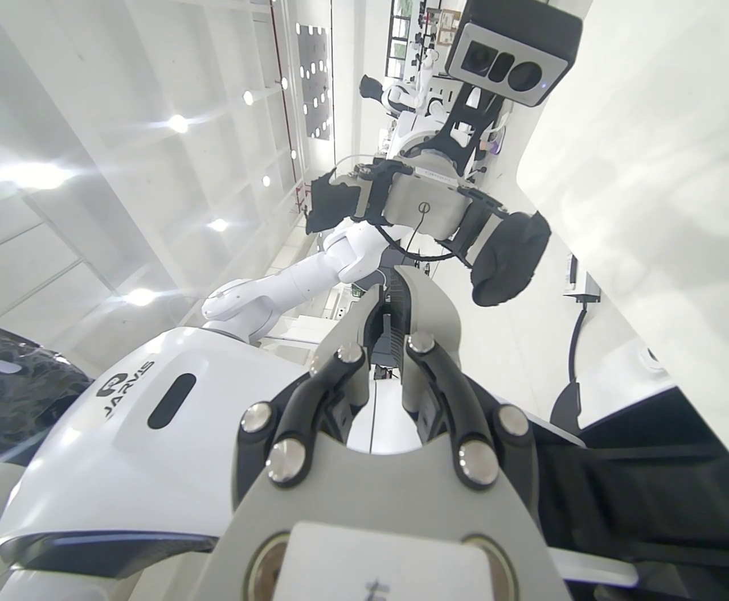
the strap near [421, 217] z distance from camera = 19.1 cm
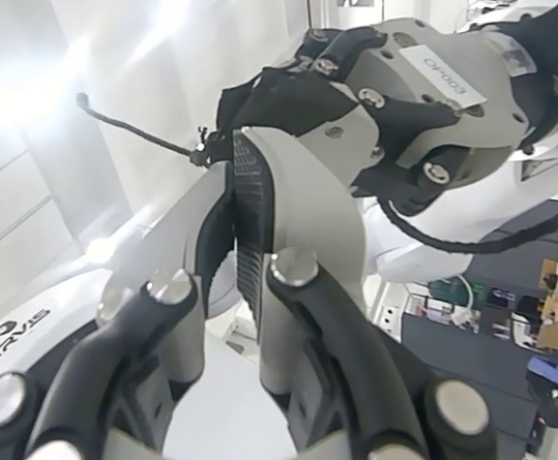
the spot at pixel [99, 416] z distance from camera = 6.9 cm
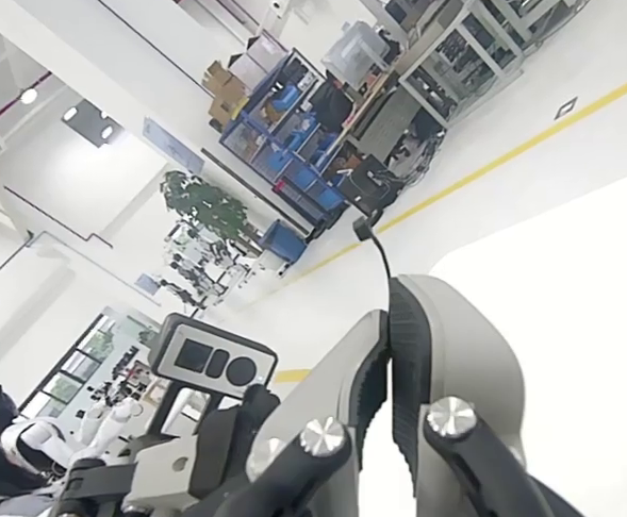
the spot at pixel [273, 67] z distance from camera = 476.9 cm
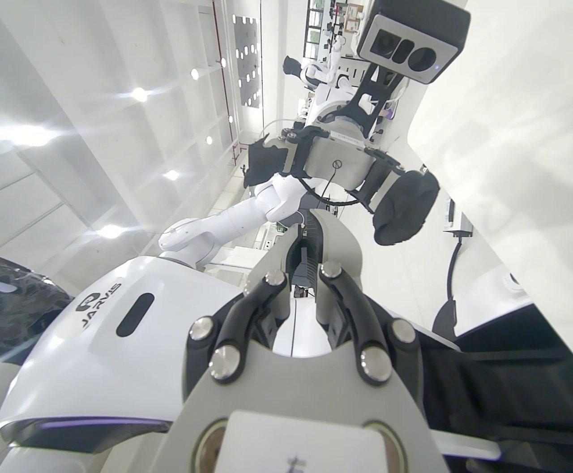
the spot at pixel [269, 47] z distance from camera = 600.1 cm
